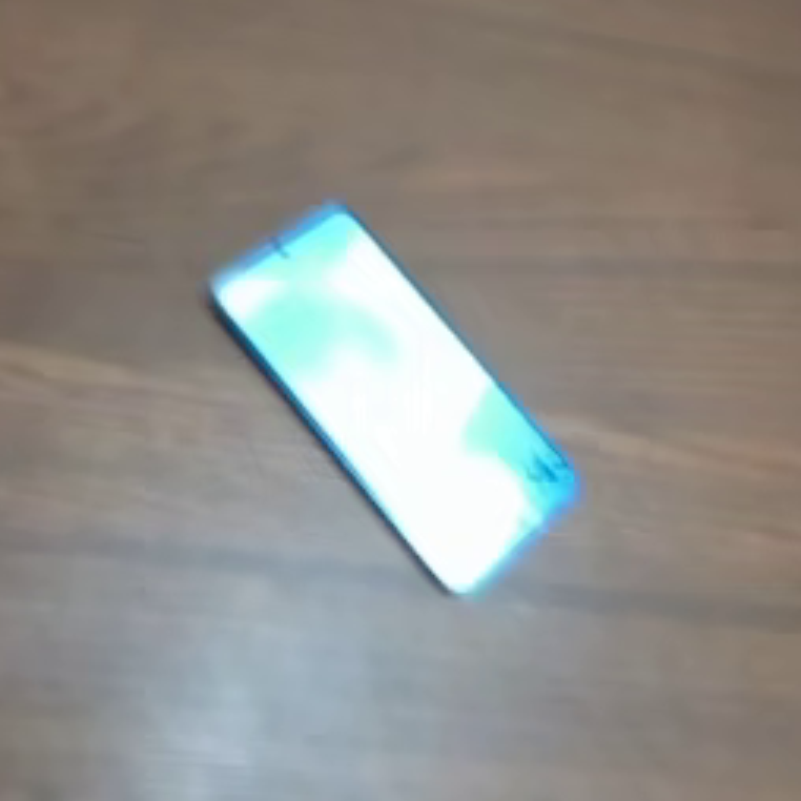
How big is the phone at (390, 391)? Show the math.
Actual size ≈ 16.2 cm
Endpoints: (263, 247), (523, 543)
Size in pixels = √((523 - 263)² + (543 - 247)²) = 394 px
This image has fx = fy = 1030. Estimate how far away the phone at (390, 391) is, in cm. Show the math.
Distance from the camera = focal length · actual size / size in pixels = 1030 · 16.2 / 394 = 42.4 cm
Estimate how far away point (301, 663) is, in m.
0.382
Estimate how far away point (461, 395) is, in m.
0.426
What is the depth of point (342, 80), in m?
0.477
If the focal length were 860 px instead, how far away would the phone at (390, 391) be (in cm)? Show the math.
Distance from the camera = focal length · actual size / size in pixels = 860 · 16.2 / 394 = 35.4 cm
